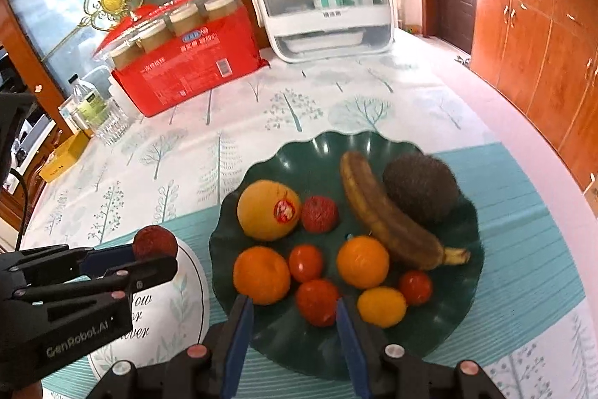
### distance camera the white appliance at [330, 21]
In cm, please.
35.2

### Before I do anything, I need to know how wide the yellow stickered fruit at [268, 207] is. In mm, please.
54

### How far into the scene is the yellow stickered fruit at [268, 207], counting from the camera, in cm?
20.9

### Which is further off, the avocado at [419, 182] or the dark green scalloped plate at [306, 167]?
dark green scalloped plate

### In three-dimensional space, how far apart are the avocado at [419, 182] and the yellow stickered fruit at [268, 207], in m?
0.124

